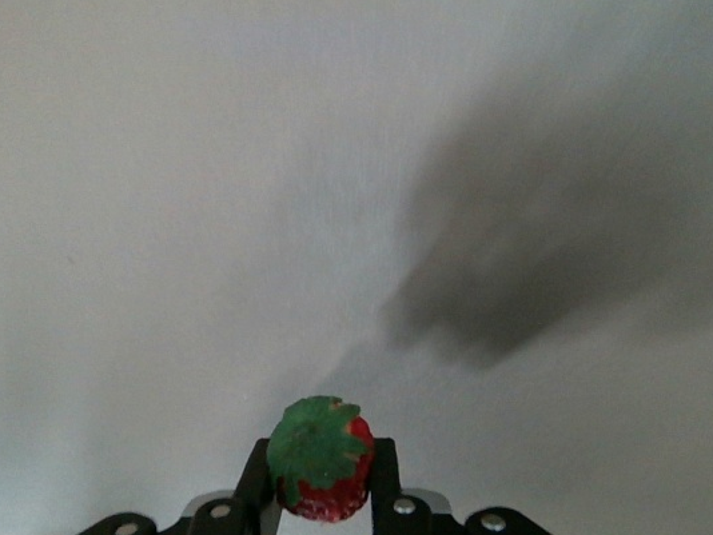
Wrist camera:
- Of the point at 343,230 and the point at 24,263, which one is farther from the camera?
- My answer is the point at 24,263.
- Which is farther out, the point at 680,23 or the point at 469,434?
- I think the point at 469,434.
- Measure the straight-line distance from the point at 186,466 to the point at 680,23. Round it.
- They're about 0.27 meters apart.
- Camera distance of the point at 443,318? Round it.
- I'd say 0.18 meters.
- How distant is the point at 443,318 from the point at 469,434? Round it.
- Straight line: 0.05 meters.
